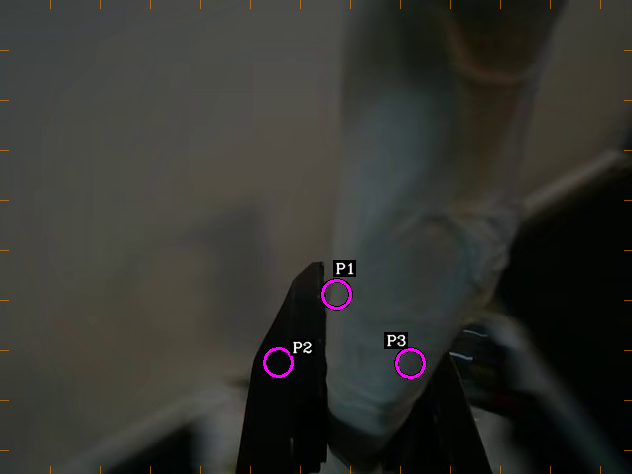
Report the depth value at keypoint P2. Roughly 0.071 m.
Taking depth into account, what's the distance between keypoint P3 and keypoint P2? Roughly 0.024 m.
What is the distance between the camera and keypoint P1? Roughly 0.063 m.
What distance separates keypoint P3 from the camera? Roughly 0.061 m.
